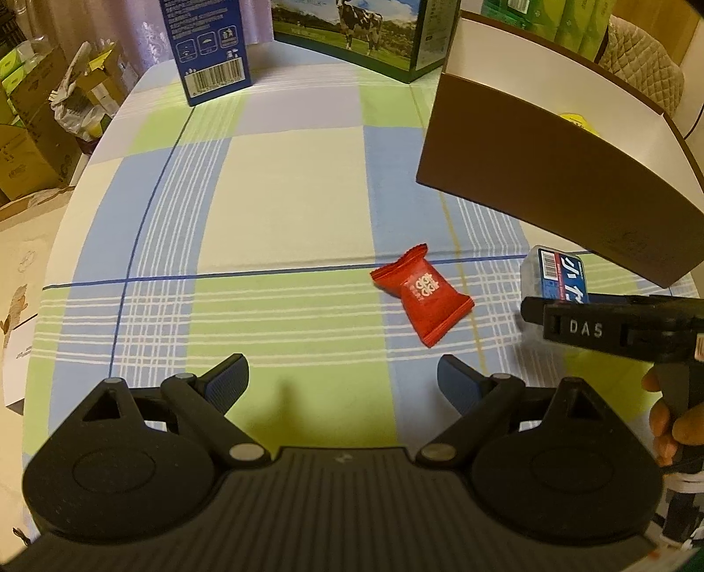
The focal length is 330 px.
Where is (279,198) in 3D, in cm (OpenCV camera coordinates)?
(-5.8, -7.3, 28.5)

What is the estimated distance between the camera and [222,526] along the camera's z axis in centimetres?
3.9

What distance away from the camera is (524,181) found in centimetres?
24.1

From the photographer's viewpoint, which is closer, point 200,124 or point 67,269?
point 67,269

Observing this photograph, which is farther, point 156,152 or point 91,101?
point 91,101

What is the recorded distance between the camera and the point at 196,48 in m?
0.289

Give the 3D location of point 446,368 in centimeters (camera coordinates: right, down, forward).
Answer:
(4.2, 3.6, 12.8)

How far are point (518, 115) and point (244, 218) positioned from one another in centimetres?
23.8

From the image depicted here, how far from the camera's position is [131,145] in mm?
325

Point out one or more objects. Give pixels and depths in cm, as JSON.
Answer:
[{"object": "blue carton", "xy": [206, 44], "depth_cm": 29.2}, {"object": "floss case", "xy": [551, 274], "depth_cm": 21.9}, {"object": "red packet", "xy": [422, 292], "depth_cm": 22.3}]

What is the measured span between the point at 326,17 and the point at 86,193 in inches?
15.68

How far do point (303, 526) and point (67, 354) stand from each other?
29.5cm

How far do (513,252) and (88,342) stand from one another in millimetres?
382

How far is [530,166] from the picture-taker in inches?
8.86

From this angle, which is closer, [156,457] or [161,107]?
[156,457]

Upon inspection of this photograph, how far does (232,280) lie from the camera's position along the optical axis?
0.812 feet

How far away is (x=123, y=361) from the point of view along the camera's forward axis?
0.212 m

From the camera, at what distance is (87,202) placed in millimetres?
286
